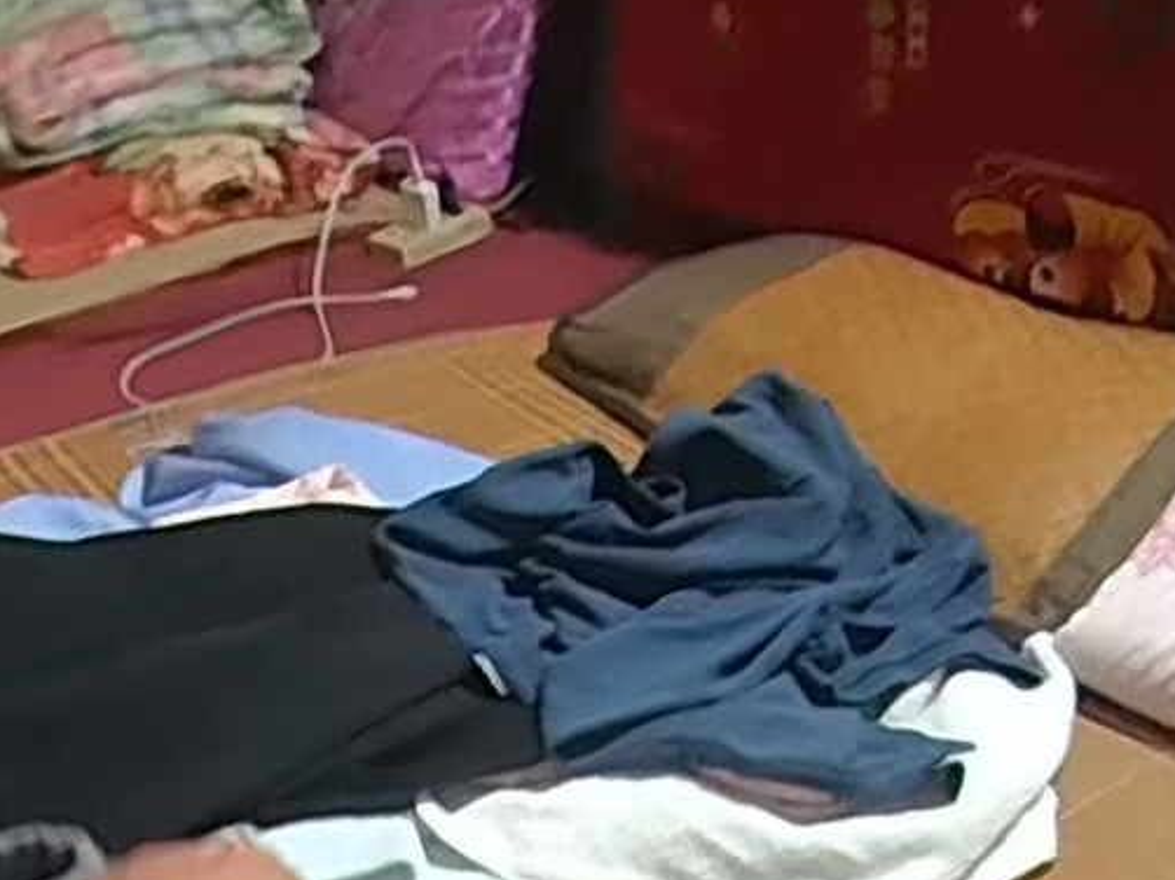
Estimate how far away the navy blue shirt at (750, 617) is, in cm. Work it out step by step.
Edges: (388, 570), (992, 570)
Real size ≈ 34.7 cm
Size in the image = 992 − 388 = 604 px
Focal length ≈ 1590 px
Distance = focal length × real size ÷ size in the image = 1590 × 34.7 ÷ 604 = 91.3 cm
